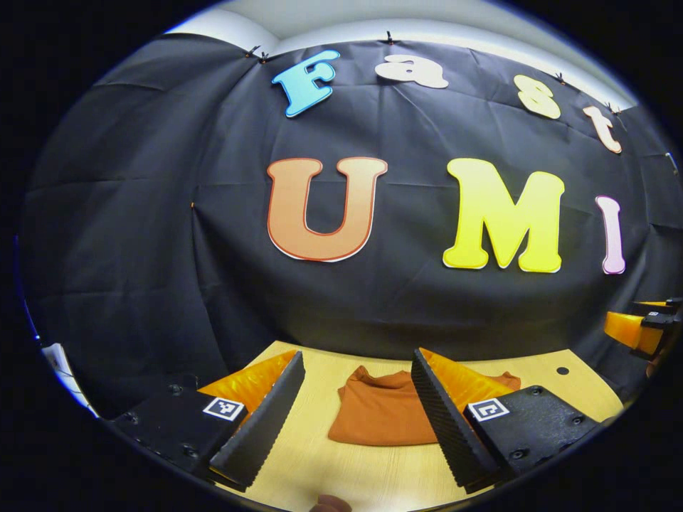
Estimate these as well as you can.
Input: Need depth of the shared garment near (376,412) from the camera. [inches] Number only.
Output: 16.0
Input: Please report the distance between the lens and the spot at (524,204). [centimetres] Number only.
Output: 42.0
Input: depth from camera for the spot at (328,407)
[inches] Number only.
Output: 17.0
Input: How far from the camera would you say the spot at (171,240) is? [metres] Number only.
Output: 0.570
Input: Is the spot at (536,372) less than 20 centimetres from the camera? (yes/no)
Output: No
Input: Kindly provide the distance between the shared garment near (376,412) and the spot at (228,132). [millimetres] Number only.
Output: 991
